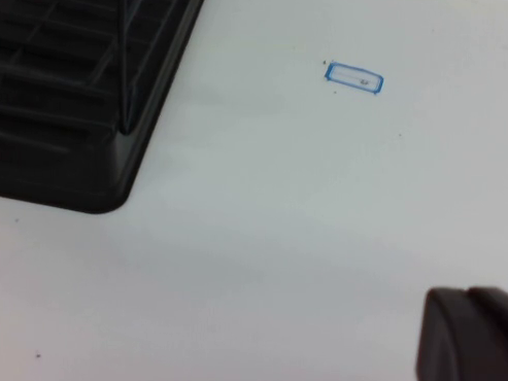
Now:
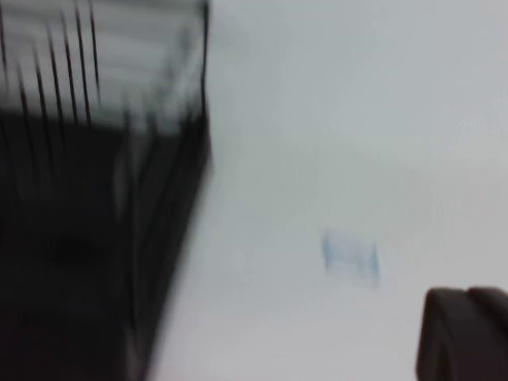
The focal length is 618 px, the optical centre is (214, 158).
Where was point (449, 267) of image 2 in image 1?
[455, 91]
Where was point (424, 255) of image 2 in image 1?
[429, 79]
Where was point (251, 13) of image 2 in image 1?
out of view
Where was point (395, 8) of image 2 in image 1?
out of view
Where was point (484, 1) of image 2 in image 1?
out of view
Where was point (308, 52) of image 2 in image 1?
out of view
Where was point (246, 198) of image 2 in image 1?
[247, 16]
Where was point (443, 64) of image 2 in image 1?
out of view
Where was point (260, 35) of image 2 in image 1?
out of view
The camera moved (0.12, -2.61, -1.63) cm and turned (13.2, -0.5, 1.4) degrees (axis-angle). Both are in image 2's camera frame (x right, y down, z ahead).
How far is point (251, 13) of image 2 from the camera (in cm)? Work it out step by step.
Match in image 1: out of view, so can't triangulate
Estimated depth ≈ 50.6 cm
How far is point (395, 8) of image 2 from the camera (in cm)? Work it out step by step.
Match in image 1: out of view, so can't triangulate
Estimated depth ≈ 48.5 cm
